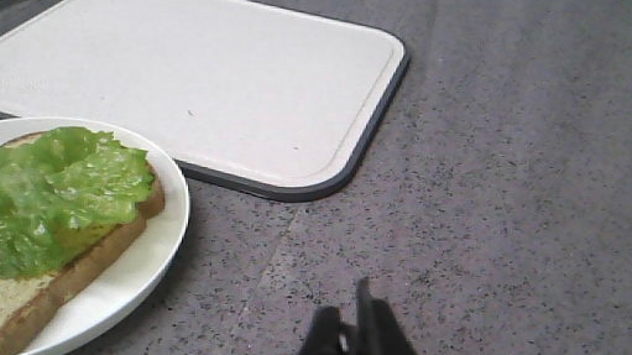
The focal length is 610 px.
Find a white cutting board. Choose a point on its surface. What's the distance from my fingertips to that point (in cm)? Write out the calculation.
Where the fingertips would meet: at (358, 352), depth ≈ 11.7 cm
White cutting board: at (265, 97), depth ≈ 45.4 cm
Forward = object depth - fingertip depth = 45.4 - 11.7 = 33.7 cm
Right of the fingertips ≈ -6.1 cm
Down from the fingertips ≈ -9.7 cm
Total distance = √(forward² + right² + down²) = √(33.7² + (-6.1)² + (-9.7)²) = 35.6 cm
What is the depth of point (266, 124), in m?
0.426
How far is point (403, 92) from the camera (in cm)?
48.8
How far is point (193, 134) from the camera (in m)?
0.410
